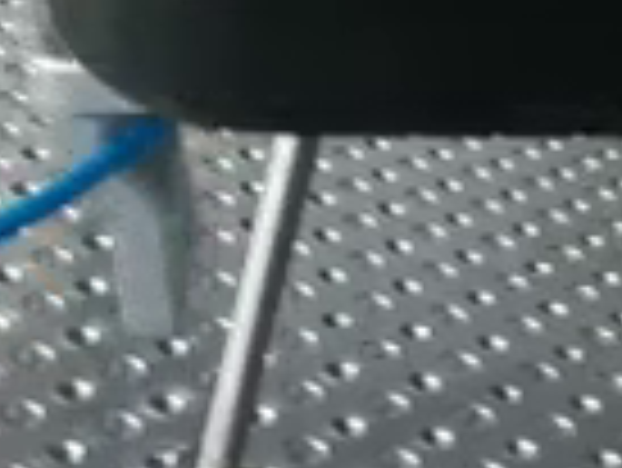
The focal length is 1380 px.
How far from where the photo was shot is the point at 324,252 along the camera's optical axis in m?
0.361

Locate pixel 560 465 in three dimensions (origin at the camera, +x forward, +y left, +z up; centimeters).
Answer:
(30.5, -5.5, -5.1)

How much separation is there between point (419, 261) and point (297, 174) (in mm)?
139

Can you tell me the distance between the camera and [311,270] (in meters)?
0.353

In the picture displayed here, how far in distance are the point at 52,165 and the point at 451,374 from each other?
4.84 inches

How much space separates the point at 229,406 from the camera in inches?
10.05

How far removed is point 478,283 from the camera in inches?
14.33

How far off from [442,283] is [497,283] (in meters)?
0.016

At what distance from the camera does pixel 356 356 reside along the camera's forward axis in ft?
1.064

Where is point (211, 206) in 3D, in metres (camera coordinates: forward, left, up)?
(0.370, 0.027, 0.007)

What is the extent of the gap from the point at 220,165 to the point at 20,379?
11.9cm

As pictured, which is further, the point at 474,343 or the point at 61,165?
the point at 61,165

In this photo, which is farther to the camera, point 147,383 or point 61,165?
point 61,165

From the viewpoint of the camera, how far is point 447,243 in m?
0.379

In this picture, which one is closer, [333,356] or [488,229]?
[333,356]

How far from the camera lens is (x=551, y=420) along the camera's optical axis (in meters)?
0.320

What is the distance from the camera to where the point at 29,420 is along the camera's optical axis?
284 mm

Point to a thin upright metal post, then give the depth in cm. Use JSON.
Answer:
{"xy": [251, 315], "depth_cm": 24.5}
